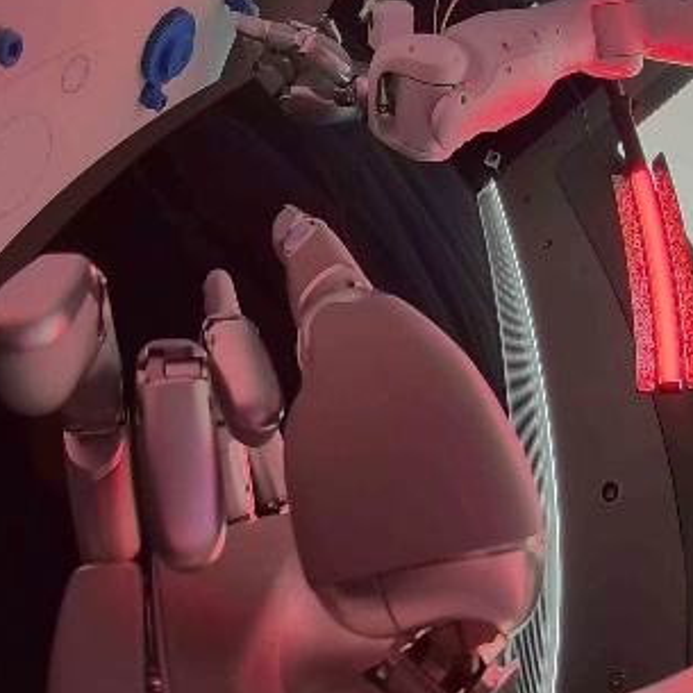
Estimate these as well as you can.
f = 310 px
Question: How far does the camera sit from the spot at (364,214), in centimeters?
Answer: 105.7 centimeters

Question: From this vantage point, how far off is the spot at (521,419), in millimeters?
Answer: 1386 millimeters

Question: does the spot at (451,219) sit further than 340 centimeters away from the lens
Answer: No

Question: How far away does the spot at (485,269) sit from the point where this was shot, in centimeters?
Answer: 200.7 centimeters

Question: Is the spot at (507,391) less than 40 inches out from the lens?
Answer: No

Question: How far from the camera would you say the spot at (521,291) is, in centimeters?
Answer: 177.5 centimeters

